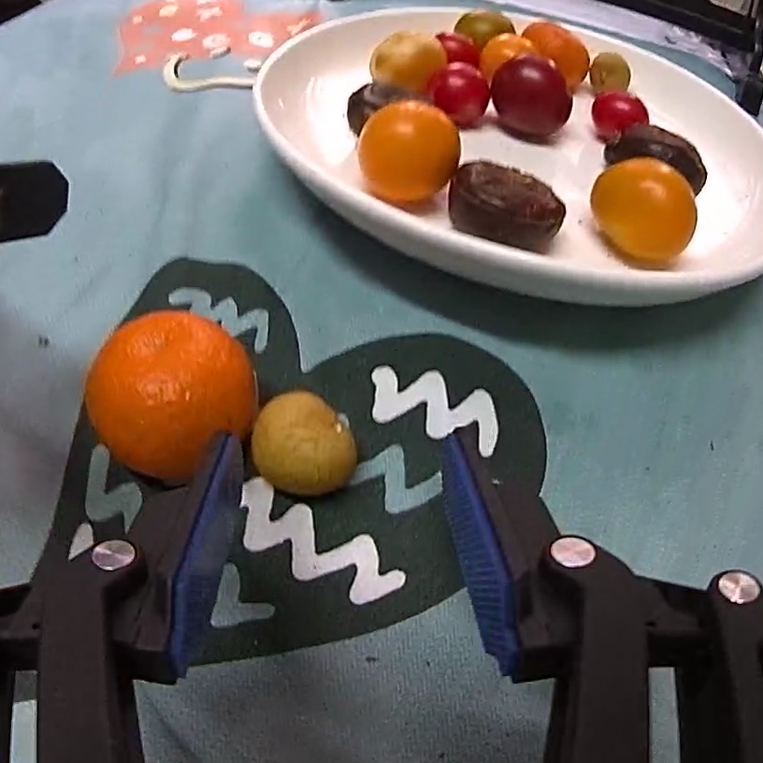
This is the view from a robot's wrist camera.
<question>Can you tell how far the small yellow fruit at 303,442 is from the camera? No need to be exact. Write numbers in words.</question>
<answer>five inches</answer>
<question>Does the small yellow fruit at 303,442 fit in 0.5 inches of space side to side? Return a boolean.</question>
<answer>false</answer>
